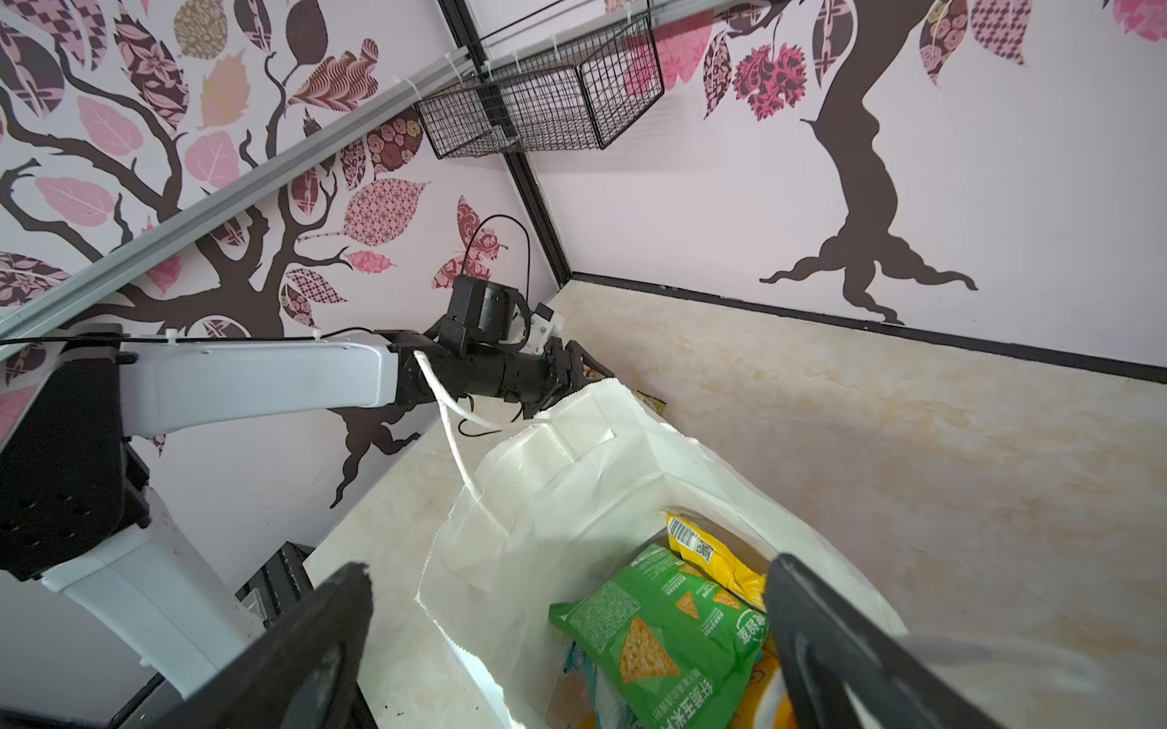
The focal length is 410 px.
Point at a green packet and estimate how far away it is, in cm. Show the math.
Pixel: (662, 629)
Endpoints: (616, 686), (724, 590)
Size in the image = √((724 − 616)² + (686 − 590)²) = 144 px
Real size ≈ 11.0 cm
Depth = focal length × real size / size in the image = 410 × 11.0 / 144 = 31.3 cm
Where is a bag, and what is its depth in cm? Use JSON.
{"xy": [561, 502], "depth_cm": 34.4}
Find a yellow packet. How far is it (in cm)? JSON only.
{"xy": [699, 548], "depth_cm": 36.2}
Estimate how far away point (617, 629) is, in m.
0.313
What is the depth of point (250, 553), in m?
0.660
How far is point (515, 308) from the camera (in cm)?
46.4
